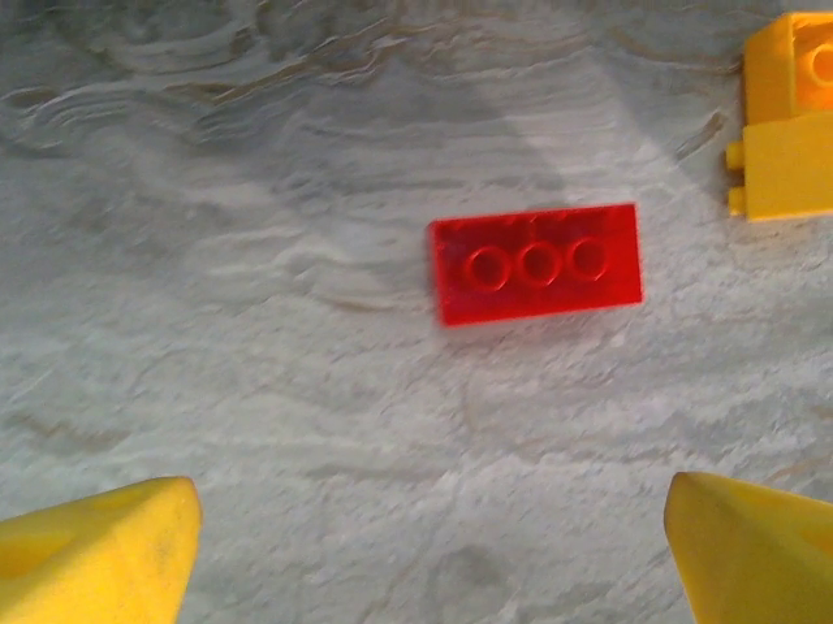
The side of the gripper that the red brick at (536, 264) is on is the right.
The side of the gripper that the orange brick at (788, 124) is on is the right.
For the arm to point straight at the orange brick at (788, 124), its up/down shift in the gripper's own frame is 5.6 cm up.
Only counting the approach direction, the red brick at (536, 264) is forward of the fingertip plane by 7.9 cm.
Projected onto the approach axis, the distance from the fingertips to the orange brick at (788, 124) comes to 10.6 cm.
